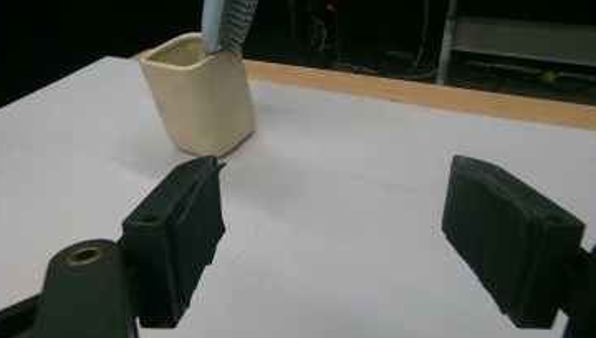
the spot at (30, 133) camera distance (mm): 485
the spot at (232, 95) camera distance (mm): 364
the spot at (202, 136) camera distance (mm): 364
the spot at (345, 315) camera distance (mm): 237
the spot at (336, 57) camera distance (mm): 2022
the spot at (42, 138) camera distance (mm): 471
